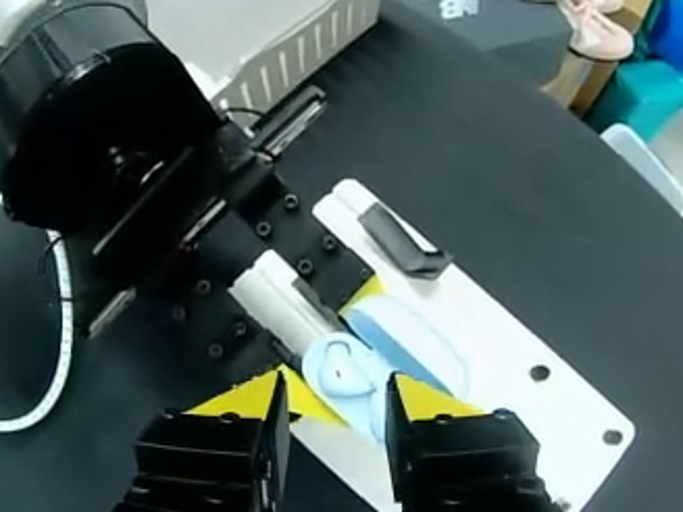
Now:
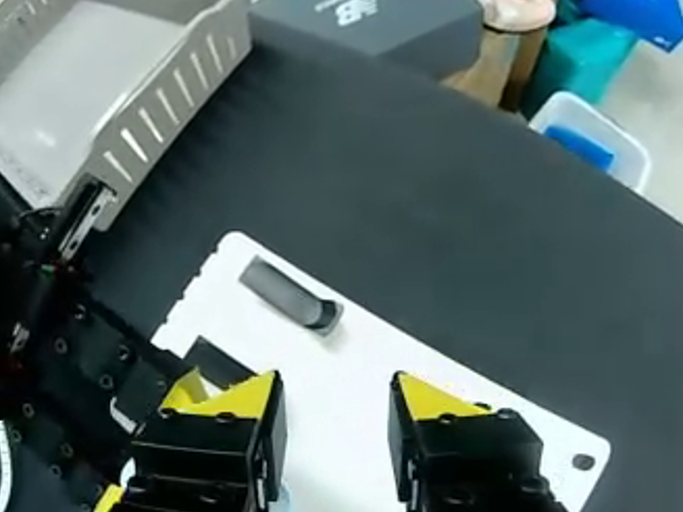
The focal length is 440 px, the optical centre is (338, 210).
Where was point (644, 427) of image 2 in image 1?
[668, 419]
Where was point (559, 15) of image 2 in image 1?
[633, 51]
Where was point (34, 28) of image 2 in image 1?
out of view
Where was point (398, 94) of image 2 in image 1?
[505, 91]
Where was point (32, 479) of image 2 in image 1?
[92, 382]
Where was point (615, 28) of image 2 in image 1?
[680, 74]
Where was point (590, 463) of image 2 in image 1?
[618, 438]
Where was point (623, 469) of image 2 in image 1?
[644, 454]
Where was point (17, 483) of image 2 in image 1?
[71, 386]
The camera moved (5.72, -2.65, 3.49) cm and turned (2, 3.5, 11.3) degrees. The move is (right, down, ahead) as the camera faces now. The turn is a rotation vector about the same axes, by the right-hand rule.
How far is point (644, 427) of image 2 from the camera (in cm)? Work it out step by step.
Match in image 1: (668, 419)
Lens distortion: too large to triangulate
Estimated depth: about 21.9 cm
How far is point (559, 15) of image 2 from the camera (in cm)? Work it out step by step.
Match in image 1: (633, 51)
Lens distortion: too large to triangulate
Estimated depth: about 100.9 cm
